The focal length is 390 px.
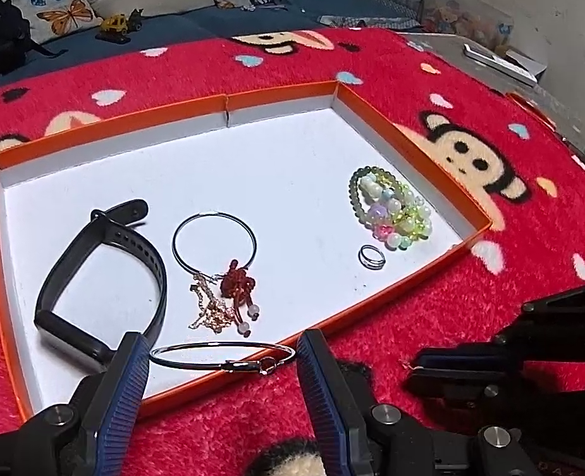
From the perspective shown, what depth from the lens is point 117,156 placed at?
0.854 ft

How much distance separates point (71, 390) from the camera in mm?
153

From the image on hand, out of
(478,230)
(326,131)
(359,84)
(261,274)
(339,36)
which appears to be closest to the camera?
(261,274)

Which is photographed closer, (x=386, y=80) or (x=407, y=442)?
(x=407, y=442)

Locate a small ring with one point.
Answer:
[371,257]

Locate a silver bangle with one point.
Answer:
[222, 354]

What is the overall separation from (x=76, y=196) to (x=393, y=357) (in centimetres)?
22.3

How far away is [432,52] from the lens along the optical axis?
1.906ft

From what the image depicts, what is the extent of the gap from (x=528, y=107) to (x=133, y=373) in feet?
2.061

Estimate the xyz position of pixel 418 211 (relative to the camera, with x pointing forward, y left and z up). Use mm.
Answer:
(284, -96, 20)

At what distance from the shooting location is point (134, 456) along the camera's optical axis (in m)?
0.144

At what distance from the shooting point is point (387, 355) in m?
0.209

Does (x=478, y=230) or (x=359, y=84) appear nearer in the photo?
(x=478, y=230)

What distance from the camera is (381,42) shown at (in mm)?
527

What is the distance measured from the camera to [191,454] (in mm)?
151

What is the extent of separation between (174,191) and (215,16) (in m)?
1.503

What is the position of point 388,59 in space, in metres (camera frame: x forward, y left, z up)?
(0.484, -0.140, 0.241)

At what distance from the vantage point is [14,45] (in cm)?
89.2

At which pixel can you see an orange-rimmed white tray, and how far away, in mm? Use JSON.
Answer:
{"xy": [307, 187], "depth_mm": 279}

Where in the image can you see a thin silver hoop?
[214,238]

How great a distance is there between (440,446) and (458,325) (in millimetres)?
172

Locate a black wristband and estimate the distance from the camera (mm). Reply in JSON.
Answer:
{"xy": [104, 280], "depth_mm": 196}
